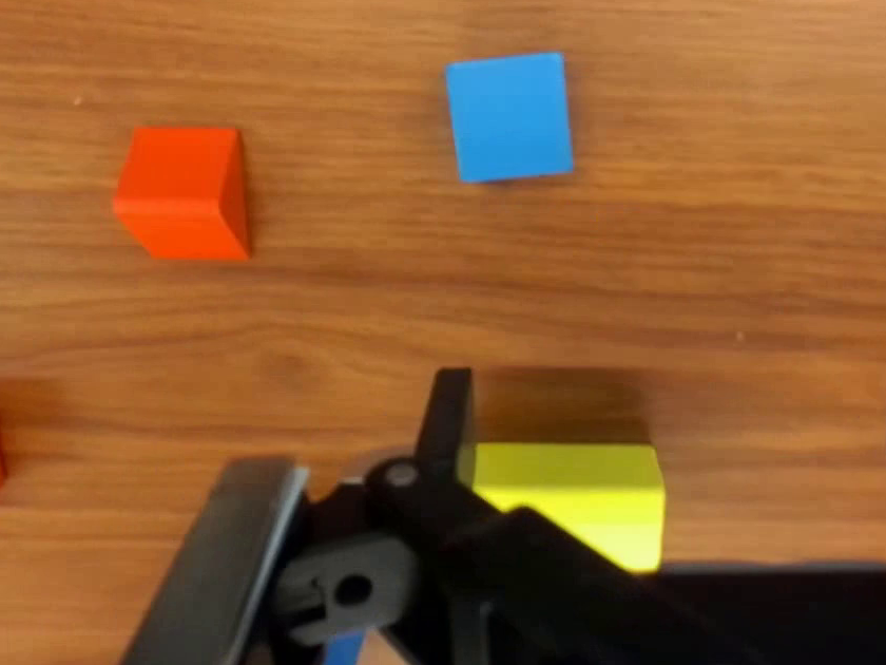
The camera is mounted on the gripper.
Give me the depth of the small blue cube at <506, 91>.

Depth: 195 mm.

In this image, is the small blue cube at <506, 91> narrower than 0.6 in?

no

